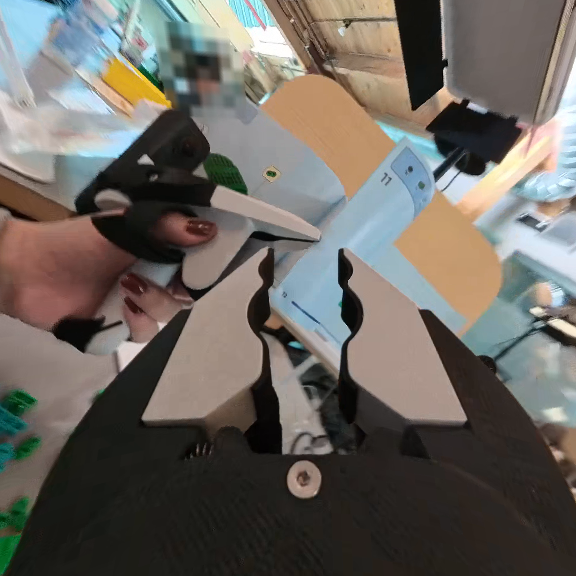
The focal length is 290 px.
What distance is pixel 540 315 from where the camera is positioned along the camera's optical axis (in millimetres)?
1173

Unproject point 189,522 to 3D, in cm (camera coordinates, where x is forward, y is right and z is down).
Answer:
(4.8, -1.5, 3.6)

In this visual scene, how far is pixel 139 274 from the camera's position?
18.7 centimetres

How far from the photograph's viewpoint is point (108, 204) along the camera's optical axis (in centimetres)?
19.4

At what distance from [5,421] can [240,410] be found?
0.244 m

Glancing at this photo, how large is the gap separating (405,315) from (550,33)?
0.520m

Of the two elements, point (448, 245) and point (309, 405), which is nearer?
point (448, 245)

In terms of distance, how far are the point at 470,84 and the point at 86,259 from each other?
26.20 inches

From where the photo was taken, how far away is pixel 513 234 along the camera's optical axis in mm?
3375

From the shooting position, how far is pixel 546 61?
0.370 m

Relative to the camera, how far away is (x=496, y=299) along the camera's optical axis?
11.127 ft

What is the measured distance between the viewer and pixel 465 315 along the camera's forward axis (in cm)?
32.1

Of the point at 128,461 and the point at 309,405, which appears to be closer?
the point at 128,461

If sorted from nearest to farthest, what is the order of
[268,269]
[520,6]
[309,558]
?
[309,558]
[268,269]
[520,6]

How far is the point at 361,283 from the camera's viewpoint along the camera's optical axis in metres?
0.105

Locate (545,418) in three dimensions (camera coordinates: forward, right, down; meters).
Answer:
(2.685, 2.474, 1.245)

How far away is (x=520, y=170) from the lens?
7.866 ft

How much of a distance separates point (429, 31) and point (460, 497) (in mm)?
653

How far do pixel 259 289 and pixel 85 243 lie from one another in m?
0.127

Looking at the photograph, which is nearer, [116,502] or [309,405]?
[116,502]

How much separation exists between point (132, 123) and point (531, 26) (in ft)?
2.032

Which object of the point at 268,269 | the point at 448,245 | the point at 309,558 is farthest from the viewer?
the point at 448,245

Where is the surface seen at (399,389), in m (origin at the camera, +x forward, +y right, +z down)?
(0.069, 0.027, 0.024)
